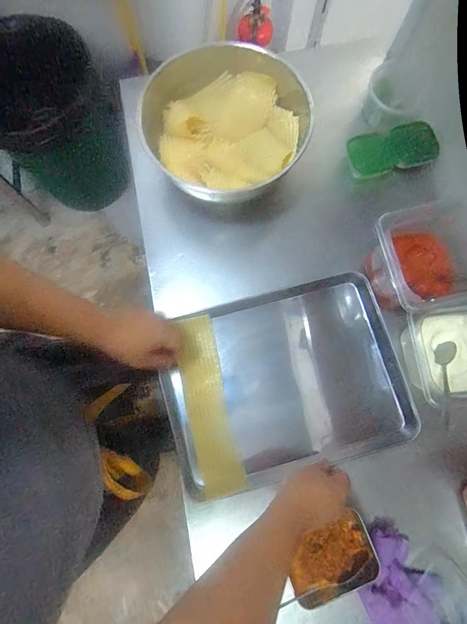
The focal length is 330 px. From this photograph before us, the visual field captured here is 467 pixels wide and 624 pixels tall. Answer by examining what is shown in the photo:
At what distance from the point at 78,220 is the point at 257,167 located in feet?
3.628

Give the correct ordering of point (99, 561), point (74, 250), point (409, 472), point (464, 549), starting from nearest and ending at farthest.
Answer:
point (464, 549)
point (409, 472)
point (99, 561)
point (74, 250)

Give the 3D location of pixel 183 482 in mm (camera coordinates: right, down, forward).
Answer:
(-83, 280, 549)

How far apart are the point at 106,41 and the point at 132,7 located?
15.9cm

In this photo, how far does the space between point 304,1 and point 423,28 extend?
871mm

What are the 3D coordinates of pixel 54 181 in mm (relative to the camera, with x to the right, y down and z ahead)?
(-745, -540, 1386)

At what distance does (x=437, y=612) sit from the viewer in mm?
488

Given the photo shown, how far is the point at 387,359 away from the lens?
23.61 inches

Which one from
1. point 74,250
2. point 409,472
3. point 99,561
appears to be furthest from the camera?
point 74,250

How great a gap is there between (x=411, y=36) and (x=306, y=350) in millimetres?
634

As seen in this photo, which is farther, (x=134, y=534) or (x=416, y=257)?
(x=134, y=534)

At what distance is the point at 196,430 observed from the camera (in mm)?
584

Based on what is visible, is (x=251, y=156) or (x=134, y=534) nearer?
(x=251, y=156)

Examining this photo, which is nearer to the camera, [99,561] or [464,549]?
[464,549]

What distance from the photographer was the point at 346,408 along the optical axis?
23.03 inches

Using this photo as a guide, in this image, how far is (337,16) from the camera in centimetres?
124.8

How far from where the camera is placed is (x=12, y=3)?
1038 mm

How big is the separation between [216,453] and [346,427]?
22.8 cm

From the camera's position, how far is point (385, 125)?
0.689m

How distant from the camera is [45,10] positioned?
3.636ft

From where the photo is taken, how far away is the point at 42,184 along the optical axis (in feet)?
4.526

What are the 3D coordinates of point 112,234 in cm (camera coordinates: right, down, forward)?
(-51.7, -33.0, 142.9)

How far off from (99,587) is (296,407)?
107.6 centimetres
